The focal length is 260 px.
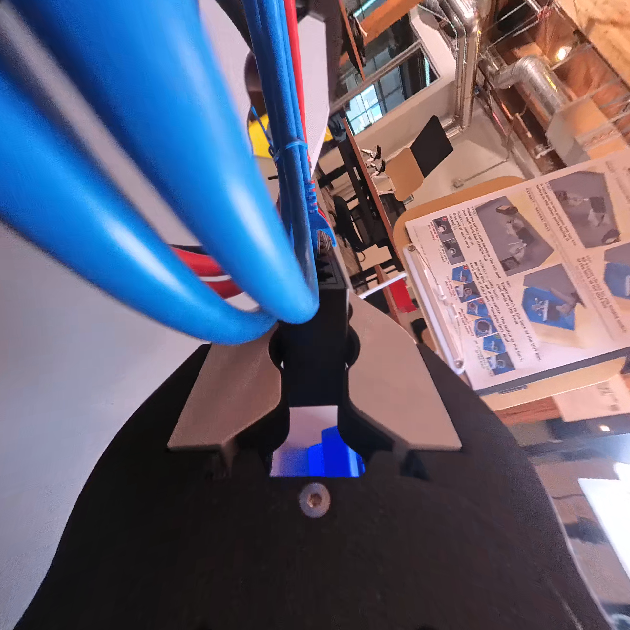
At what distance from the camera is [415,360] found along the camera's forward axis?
8.7 centimetres

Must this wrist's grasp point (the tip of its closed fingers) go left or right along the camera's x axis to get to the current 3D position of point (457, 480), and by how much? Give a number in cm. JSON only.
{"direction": "right", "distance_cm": 3.1}

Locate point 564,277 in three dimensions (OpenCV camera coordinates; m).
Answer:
(0.372, -0.056, 0.393)

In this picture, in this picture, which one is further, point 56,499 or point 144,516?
point 56,499

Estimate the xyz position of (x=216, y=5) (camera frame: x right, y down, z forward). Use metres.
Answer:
(-0.046, -0.143, 0.122)

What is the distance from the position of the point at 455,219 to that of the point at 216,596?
50.1 cm

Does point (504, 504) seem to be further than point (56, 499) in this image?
No

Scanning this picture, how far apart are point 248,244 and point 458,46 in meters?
5.283

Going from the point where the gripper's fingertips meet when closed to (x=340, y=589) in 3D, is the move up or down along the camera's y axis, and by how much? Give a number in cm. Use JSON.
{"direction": "down", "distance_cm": 5.0}

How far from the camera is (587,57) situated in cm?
298.2

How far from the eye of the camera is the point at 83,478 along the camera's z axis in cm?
11.1

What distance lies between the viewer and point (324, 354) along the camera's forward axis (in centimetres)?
9.7

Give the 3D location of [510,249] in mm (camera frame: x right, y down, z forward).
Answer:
(304, -101, 411)

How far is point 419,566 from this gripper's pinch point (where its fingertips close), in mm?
114

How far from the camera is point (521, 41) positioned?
12.095 ft

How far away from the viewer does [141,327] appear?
0.156 m

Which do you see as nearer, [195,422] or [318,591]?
[318,591]

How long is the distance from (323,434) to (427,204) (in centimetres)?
40.4

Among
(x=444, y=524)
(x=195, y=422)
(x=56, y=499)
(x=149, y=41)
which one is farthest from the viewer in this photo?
(x=56, y=499)

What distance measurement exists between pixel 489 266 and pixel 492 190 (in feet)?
0.431

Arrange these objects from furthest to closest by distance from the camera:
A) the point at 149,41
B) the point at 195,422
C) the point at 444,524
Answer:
the point at 195,422
the point at 444,524
the point at 149,41

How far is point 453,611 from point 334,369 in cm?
6.6

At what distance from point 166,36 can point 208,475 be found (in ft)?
0.235

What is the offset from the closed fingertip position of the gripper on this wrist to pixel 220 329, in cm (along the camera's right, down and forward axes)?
(-1.8, 1.1, -9.3)

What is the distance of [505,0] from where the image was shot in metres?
3.342

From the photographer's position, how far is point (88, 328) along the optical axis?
0.132 meters

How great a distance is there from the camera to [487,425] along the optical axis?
2.65 inches
